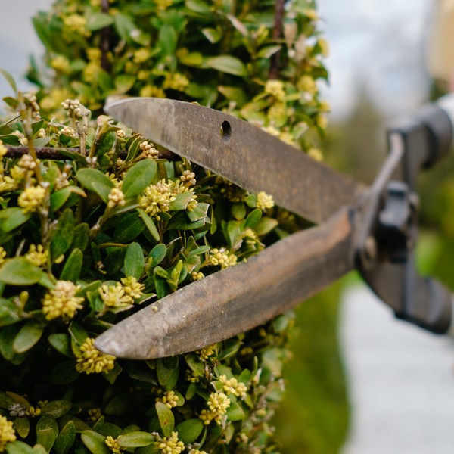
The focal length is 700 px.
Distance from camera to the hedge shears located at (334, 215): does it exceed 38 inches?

no

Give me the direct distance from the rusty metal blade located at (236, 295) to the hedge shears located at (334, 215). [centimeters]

Estimated: 18.8 centimeters.

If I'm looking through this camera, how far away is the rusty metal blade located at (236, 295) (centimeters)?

The camera is 54.2 centimeters from the rusty metal blade located at (236, 295).

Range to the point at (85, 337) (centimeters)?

It's roughly 47.0 centimeters from the lens.

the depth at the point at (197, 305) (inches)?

Depth: 20.1 inches.

